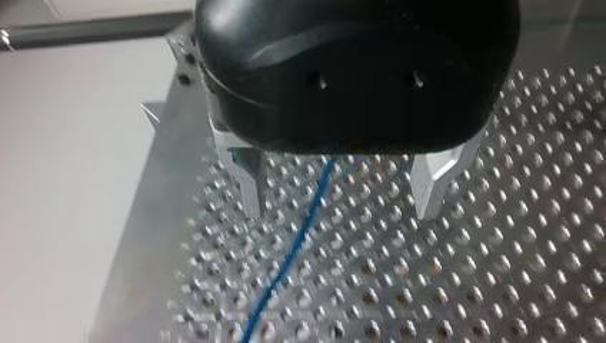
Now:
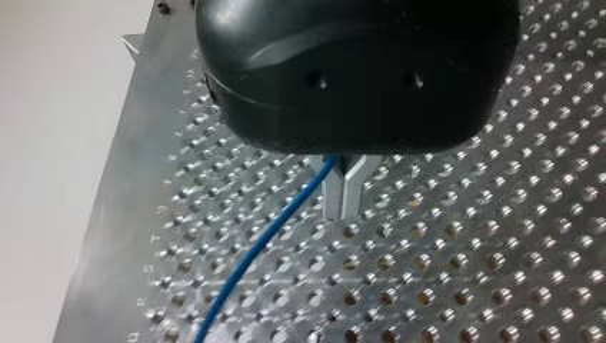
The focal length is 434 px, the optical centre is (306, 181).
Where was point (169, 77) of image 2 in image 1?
[188, 142]
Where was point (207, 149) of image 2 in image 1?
[226, 214]
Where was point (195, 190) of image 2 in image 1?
[213, 256]
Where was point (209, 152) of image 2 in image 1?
[227, 217]
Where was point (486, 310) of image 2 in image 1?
out of view
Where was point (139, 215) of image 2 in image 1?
[157, 281]
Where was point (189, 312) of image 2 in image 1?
out of view
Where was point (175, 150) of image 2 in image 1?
[193, 215]
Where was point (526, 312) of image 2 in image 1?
out of view
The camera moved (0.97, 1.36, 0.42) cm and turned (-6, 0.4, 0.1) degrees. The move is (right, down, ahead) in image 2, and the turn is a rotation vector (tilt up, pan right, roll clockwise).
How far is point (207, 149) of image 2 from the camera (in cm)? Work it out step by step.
Same point in image 1: (226, 214)
Lens distortion: small
Corrected for the turn = (226, 214) rotated by (6, -0.4, -0.1) degrees = (223, 169)
Disparity in y = 169 - 149 = 20 px
Pixels from centre = 169 - 181 = -12 px
Depth = (focal length · move down - pixels from centre · move ahead) / disparity = (434 · 1.36 - (-12) · 0.42) / 20 = (590.24 - (-5.04)) / 20 = 595.28 / 20 = 29.8 cm
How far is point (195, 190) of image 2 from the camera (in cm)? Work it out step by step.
Same point in image 1: (213, 256)
Lens distortion: small
Corrected for the turn = (213, 256) rotated by (6, -0.4, -0.1) degrees = (211, 210)
Disparity in y = 210 - 190 = 20 px
Pixels from centre = 210 - 181 = 29 px
Depth = (focal length · move down - pixels from centre · move ahead) / disparity = (434 · 1.36 - 29 · 0.42) / 20 = (590.24 - 12.18) / 20 = 578.06 / 20 = 28.9 cm
